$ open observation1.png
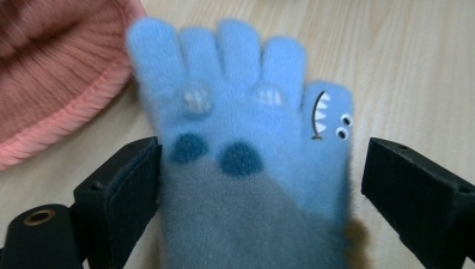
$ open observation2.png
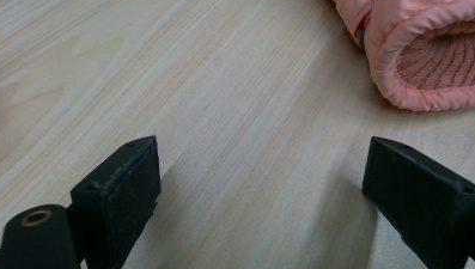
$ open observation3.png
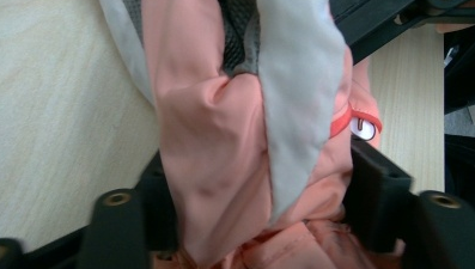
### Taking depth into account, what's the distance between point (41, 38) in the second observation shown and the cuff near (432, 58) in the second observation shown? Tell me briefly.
About 205 millimetres apart.

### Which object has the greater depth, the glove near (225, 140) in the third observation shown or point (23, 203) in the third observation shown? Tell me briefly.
Point (23, 203) in the third observation shown is further.

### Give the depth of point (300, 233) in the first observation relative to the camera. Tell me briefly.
83 millimetres, roughly.

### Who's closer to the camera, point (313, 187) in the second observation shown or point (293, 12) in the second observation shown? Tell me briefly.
Looks like point (313, 187) in the second observation shown.

